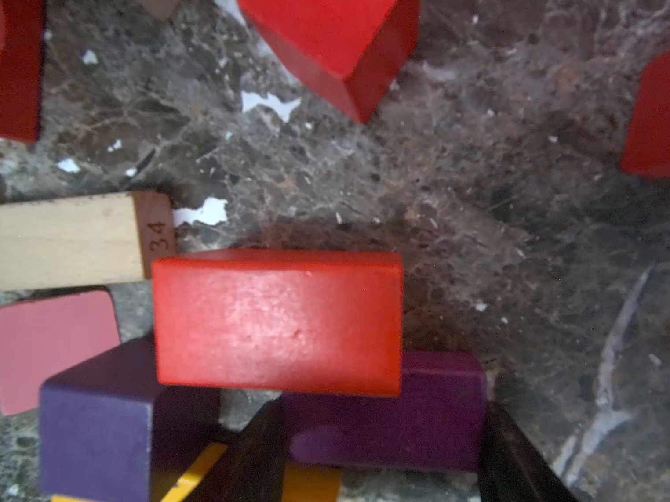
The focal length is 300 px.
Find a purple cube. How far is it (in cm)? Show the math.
Location: (420, 431)
Edge pixels: (284, 410), (486, 412)
Apparent span = √((486 − 284)² + (412 − 410)²) = 202 px
True span ≈ 5.9 cm
Depth = focal length × true span ÷ apparent span = 300 × 5.9 ÷ 202 = 8.8 cm
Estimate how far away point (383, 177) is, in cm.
9.3
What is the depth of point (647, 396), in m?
0.094
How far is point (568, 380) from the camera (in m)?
0.095
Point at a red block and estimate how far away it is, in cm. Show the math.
Location: (267, 319)
Edge pixels: (155, 318), (401, 325)
Apparent span = √((401 − 155)² + (325 − 318)²) = 246 px
True span ≈ 5.9 cm
Depth = focal length × true span ÷ apparent span = 300 × 5.9 ÷ 246 = 7.2 cm
